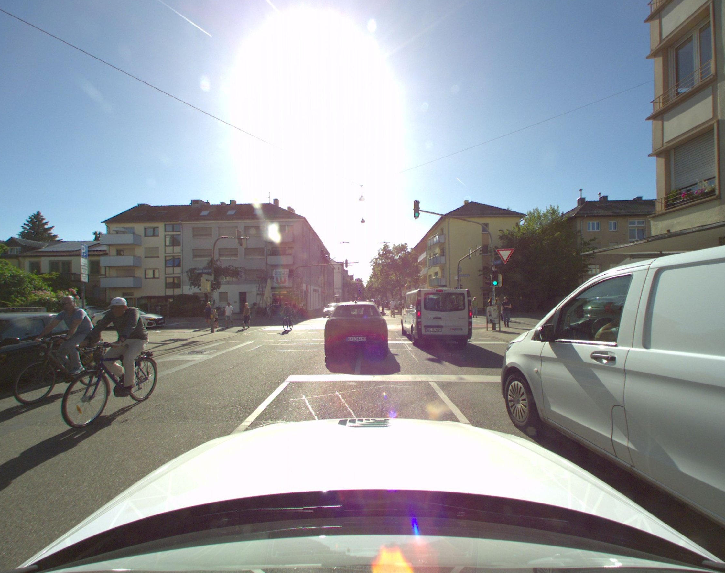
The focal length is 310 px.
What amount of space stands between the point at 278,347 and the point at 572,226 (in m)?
44.3

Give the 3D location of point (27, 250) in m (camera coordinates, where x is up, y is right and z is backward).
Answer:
(4.85, -45.56, -42.32)

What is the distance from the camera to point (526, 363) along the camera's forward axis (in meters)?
3.56

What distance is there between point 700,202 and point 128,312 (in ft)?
40.9

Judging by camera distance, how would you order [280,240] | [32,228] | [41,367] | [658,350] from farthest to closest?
[32,228], [280,240], [41,367], [658,350]

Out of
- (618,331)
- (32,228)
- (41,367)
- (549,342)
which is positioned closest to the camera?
(618,331)

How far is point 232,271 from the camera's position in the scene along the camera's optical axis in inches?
1362

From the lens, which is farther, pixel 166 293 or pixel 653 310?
pixel 166 293

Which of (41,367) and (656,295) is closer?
(656,295)

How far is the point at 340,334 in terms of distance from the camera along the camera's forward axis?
8235 millimetres

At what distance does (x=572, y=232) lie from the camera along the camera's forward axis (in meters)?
41.1

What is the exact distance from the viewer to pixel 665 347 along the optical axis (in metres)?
2.07

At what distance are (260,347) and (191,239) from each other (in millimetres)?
36391

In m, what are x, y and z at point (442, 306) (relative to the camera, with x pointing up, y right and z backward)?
(-0.64, 2.57, -10.12)

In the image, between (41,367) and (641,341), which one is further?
(41,367)

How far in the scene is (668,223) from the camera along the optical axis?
28.1ft

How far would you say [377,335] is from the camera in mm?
8286

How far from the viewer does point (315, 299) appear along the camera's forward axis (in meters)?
50.7

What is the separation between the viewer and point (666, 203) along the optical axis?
8.74m

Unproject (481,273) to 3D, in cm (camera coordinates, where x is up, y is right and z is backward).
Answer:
(148, 1397, -3709)

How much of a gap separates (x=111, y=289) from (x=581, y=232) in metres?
61.2

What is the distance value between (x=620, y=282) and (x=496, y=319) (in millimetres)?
14219

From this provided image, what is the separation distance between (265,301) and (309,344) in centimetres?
3096
